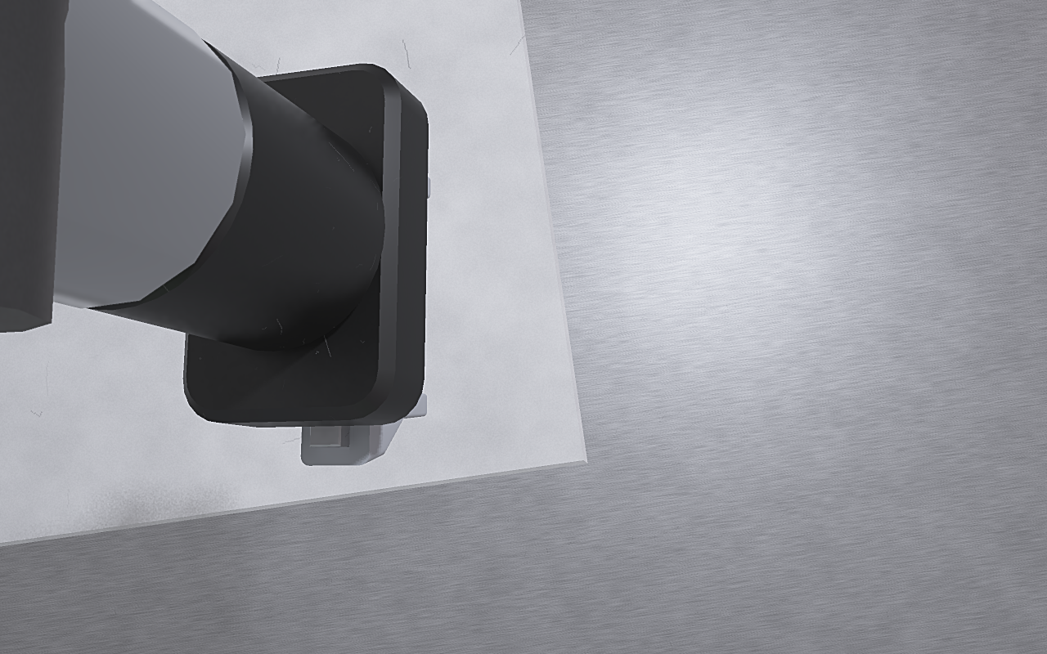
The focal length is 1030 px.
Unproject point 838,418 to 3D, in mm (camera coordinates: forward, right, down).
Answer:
(1444, 442, 128)

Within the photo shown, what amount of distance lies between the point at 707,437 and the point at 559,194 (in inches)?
15.87

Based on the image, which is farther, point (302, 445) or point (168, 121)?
point (302, 445)

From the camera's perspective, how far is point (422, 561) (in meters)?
1.426

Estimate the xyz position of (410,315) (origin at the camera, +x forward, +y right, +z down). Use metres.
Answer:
(0.256, -0.028, -0.003)

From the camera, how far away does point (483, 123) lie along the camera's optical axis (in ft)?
1.827

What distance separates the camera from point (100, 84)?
0.152 meters

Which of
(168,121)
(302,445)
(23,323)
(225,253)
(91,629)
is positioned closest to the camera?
(23,323)

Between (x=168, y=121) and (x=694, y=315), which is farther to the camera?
(x=694, y=315)

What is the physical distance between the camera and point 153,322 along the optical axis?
0.209m

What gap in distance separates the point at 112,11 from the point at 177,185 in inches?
1.15

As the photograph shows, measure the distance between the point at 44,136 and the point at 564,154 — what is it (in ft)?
4.497

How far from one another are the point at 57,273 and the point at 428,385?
378 mm

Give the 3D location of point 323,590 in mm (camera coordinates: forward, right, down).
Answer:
(1423, -276, 364)

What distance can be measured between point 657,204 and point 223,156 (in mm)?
1323

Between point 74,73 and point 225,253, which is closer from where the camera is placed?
point 74,73

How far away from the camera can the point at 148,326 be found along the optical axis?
0.547 metres

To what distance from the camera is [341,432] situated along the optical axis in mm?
271

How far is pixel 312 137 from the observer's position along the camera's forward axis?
219 mm

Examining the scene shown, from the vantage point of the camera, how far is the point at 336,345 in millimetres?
248

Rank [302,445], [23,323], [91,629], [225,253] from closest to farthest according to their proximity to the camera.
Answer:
1. [23,323]
2. [225,253]
3. [302,445]
4. [91,629]

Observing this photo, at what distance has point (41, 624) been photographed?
1419 mm

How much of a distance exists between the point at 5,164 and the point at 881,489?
4.745 feet
